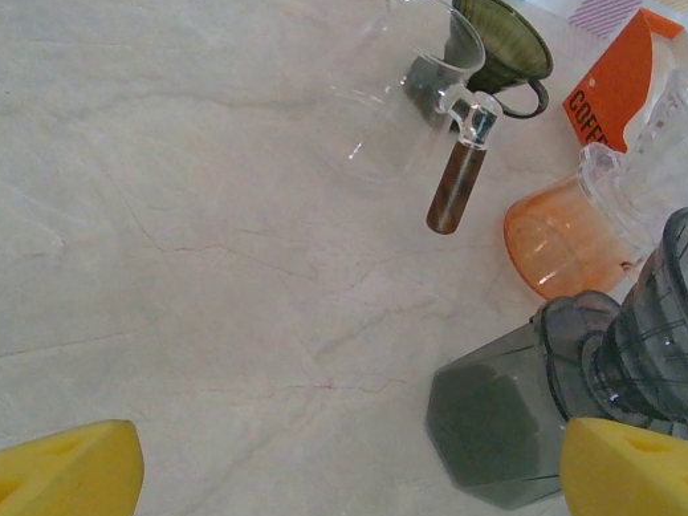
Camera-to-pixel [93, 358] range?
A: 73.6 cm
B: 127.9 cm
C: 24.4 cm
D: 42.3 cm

C: 24.4 cm

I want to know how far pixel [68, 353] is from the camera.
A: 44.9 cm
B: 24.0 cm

B: 24.0 cm

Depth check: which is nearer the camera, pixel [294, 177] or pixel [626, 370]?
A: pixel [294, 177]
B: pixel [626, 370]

B: pixel [626, 370]

